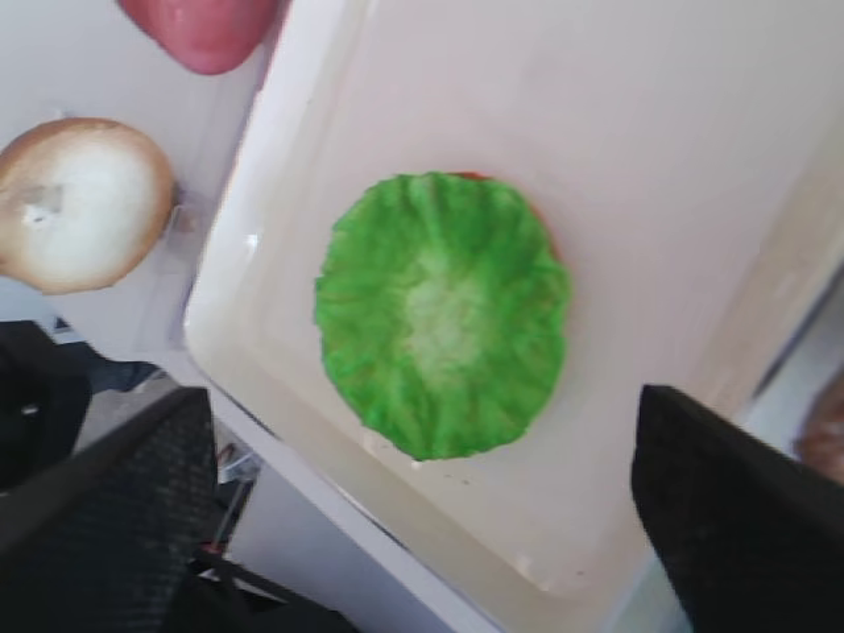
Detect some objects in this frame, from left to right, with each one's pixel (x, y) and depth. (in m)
- red toy tomato: [209, 37], 0.296 m
- green toy lettuce: [442, 298], 0.262 m
- white tray: [660, 144], 0.238 m

